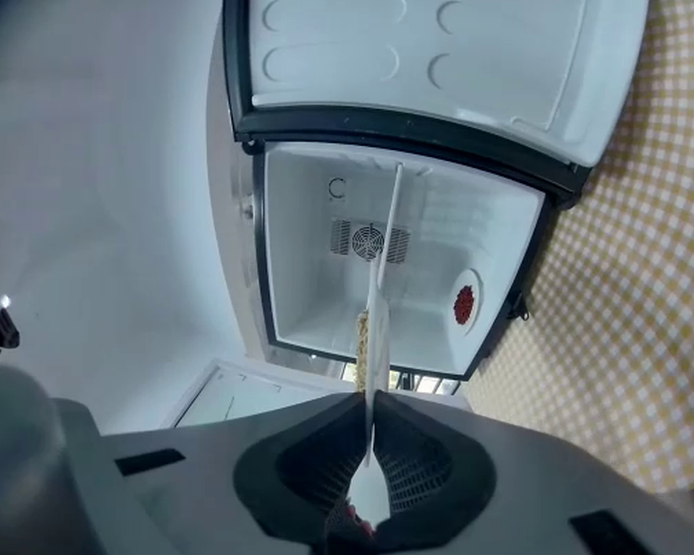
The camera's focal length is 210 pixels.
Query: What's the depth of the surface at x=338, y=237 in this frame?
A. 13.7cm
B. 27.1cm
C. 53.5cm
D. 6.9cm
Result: C
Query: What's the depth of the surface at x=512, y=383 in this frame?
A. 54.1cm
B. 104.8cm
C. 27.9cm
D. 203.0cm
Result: C
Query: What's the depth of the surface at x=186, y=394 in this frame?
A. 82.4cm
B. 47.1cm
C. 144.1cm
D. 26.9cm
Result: C
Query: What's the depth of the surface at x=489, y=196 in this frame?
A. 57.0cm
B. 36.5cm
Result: B
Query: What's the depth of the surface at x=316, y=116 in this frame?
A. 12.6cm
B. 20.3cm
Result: B
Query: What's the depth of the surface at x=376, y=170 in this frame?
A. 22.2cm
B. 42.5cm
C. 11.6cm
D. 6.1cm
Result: B
